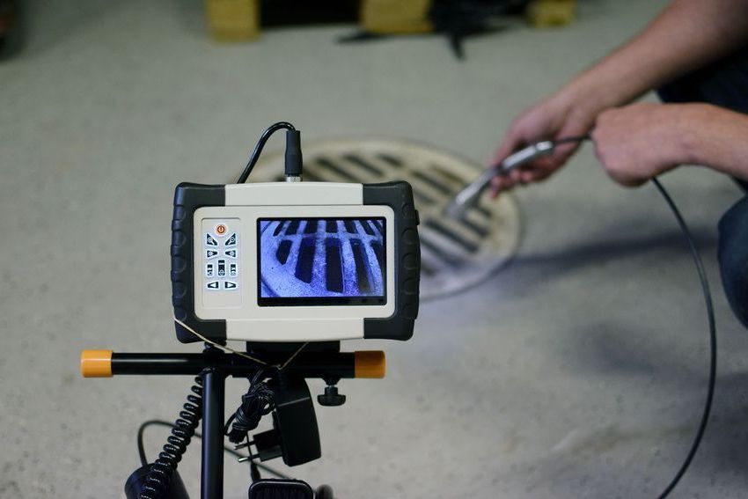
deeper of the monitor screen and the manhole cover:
manhole cover
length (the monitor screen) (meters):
0.121
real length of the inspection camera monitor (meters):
0.234
